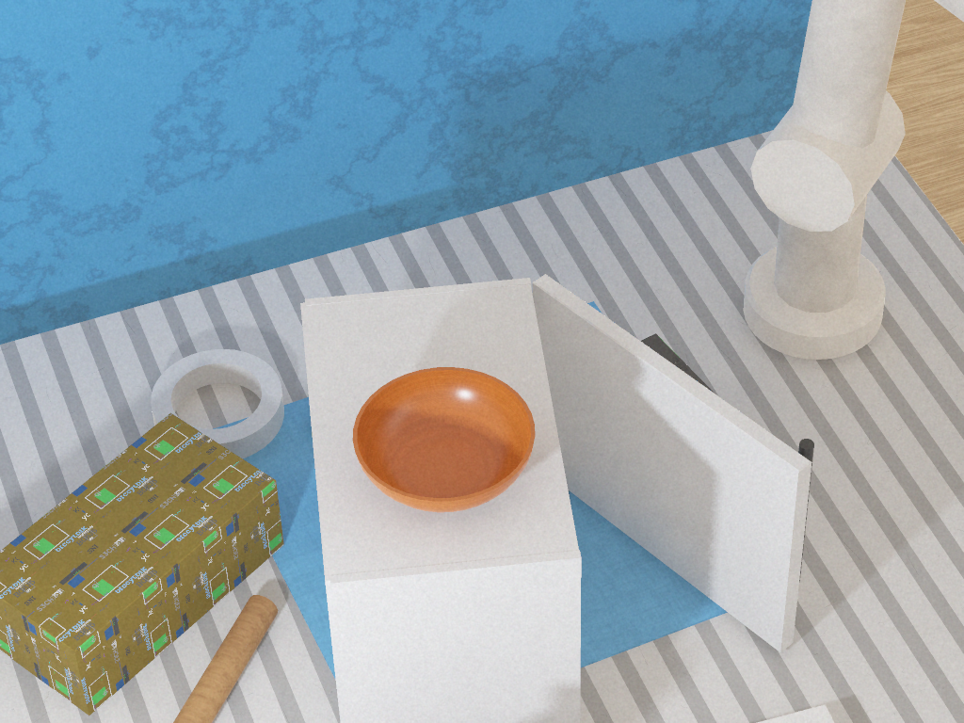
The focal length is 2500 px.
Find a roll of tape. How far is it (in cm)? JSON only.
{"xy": [225, 372], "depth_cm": 212.7}
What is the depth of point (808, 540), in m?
2.002
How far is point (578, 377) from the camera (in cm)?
193.3
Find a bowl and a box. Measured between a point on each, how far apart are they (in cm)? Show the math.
Bowl: pixel (443, 439), depth: about 179.3 cm
Box: pixel (134, 560), depth: about 189.8 cm
Gap across the image: about 25.5 cm
Depth gap = 189.8 - 179.3 = 10.5 cm
Distance = sqrt(gap across the image^2 + depth gap^2) = sqrt(25.5^2 + 10.5^2) = 27.6 cm
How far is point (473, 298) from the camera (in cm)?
189.9
